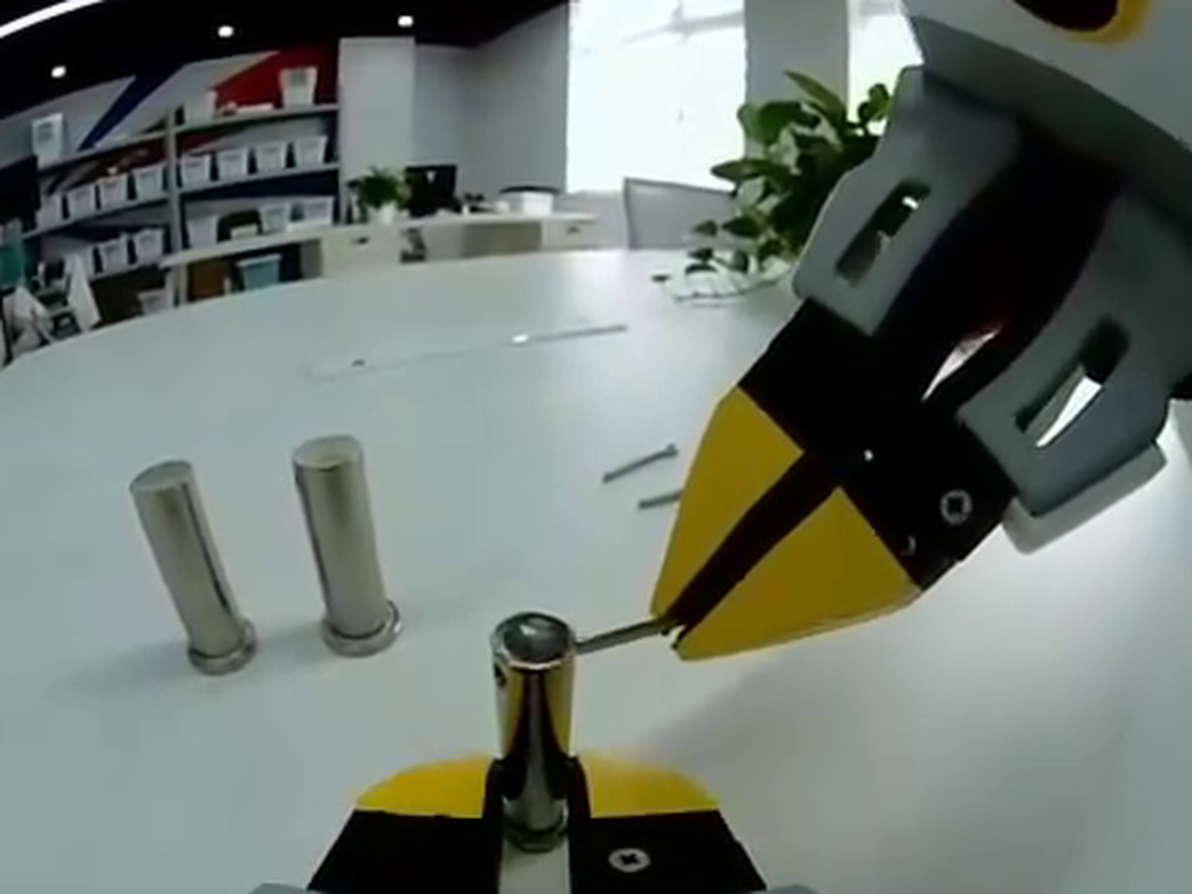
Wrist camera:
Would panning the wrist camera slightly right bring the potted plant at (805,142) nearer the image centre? Yes
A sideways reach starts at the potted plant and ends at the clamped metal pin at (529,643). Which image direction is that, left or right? Left
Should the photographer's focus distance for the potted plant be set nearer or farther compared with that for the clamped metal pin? Farther
